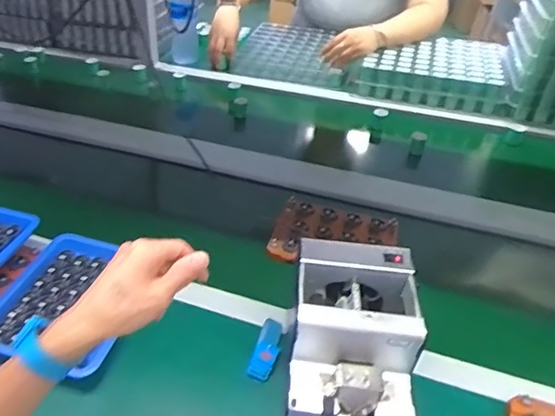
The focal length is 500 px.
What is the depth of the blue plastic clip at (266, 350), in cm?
62.1
